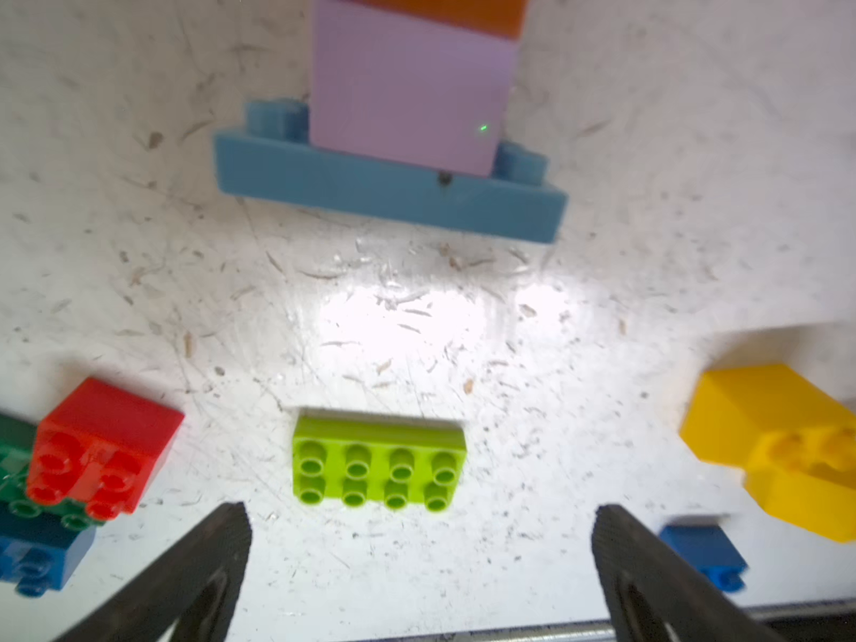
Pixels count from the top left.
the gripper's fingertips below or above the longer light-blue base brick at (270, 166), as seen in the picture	below
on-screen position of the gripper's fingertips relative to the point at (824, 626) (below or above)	above
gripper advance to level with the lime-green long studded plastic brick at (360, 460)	1.1 inches
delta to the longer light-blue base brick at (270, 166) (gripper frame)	1.0 inches to the left, 3.2 inches up, 0.2 inches forward
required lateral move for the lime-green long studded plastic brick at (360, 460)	left
